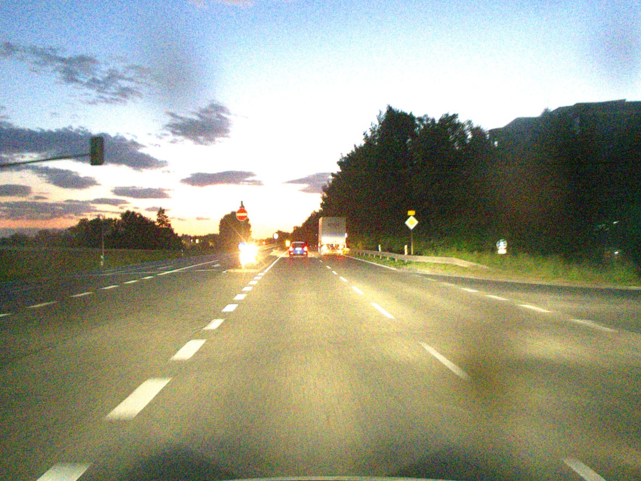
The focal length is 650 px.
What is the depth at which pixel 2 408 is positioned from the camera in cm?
631

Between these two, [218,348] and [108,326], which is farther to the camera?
[108,326]

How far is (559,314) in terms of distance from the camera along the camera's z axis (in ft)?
49.0

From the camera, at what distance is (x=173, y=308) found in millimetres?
16332

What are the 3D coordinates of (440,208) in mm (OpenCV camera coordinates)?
(8216, -2080, 44242)

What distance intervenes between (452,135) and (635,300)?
22.5 meters

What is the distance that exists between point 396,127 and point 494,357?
2006 inches

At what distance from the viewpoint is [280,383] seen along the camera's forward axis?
7.55 m

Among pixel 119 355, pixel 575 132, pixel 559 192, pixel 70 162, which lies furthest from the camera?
pixel 575 132

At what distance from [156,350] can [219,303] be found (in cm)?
794

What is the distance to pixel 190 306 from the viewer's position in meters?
16.7

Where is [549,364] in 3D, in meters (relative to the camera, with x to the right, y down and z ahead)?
(3.08, 1.59, 8.76)

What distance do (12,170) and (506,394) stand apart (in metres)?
28.9

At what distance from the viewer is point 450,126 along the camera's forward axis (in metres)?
41.0

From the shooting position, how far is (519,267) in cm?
2859

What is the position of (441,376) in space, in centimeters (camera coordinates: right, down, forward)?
(150, 161, 808)

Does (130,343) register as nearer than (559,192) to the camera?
Yes

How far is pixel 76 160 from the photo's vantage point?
1196 inches

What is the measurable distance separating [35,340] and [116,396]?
5.00 metres

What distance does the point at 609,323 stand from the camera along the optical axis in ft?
43.6

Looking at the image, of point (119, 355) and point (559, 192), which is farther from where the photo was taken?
point (559, 192)

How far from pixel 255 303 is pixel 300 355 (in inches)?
320

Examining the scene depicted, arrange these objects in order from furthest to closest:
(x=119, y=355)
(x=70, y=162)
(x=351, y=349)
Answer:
(x=70, y=162) > (x=351, y=349) > (x=119, y=355)
